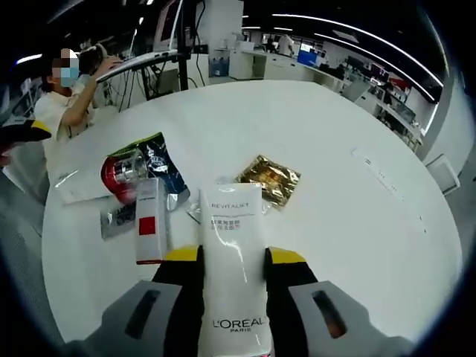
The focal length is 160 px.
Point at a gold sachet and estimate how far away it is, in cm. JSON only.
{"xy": [270, 178], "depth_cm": 18.9}
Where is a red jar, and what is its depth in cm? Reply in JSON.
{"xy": [120, 169], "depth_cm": 14.3}
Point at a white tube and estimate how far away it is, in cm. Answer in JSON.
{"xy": [230, 279], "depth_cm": 10.0}
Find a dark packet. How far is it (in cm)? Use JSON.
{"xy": [160, 164], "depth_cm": 19.2}
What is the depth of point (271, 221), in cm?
15.4
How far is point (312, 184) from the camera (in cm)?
19.0
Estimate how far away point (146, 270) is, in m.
0.087
